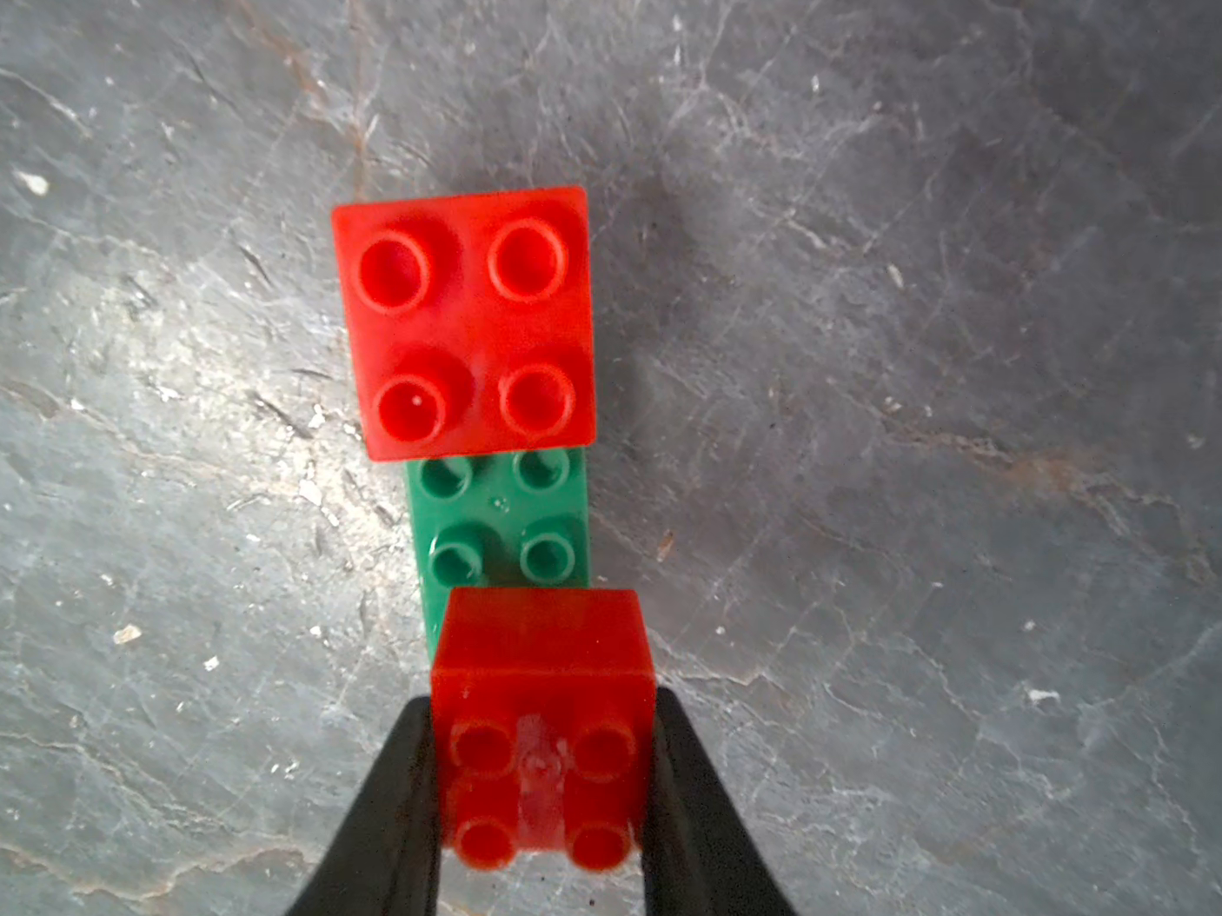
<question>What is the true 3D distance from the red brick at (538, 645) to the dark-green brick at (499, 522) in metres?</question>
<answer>Approx. 0.021 meters</answer>
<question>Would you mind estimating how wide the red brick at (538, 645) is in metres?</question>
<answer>Approx. 0.030 meters</answer>
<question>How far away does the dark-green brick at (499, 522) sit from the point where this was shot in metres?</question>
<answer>Approx. 0.100 meters</answer>
